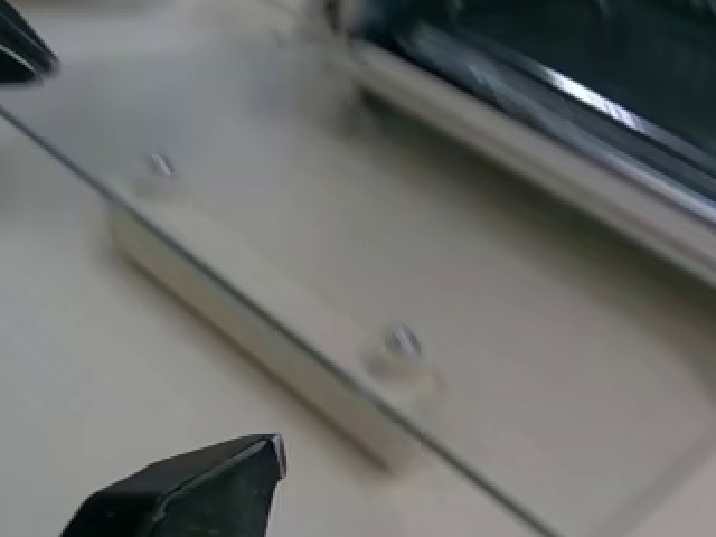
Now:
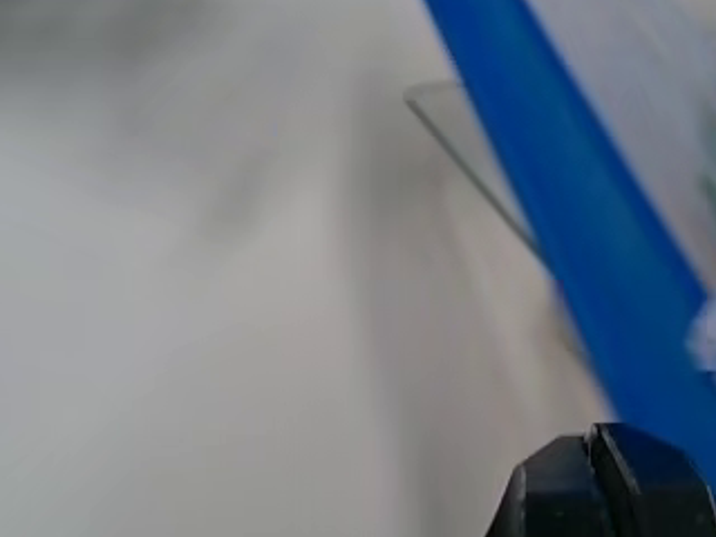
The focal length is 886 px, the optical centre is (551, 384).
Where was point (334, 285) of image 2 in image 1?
out of view
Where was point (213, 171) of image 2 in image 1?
out of view
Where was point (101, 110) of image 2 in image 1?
out of view
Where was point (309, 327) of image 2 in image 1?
out of view
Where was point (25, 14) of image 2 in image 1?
out of view
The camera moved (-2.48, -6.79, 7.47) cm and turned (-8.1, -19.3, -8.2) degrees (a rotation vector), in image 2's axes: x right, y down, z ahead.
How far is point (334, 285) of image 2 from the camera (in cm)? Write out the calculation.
In image 1: out of view, so can't triangulate
Depth: about 21.9 cm
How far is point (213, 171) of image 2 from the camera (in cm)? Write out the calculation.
In image 1: out of view, so can't triangulate
Depth: about 24.5 cm
